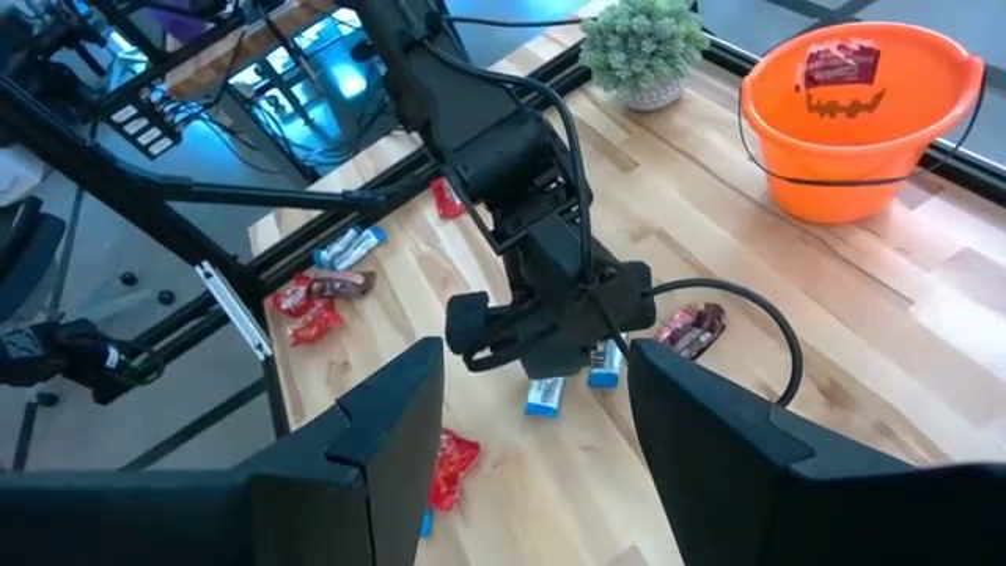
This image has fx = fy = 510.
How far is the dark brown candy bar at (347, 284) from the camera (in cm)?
73.7
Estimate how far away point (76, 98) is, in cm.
147.7
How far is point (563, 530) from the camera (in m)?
0.442
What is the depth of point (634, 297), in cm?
33.6
